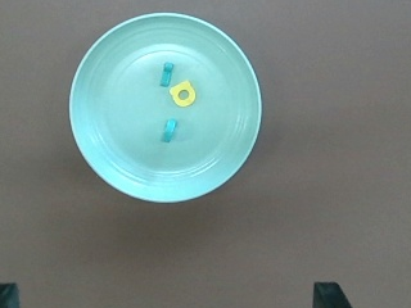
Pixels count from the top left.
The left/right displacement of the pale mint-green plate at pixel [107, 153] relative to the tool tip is 88 millimeters left.
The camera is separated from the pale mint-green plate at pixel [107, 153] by 531 millimeters.
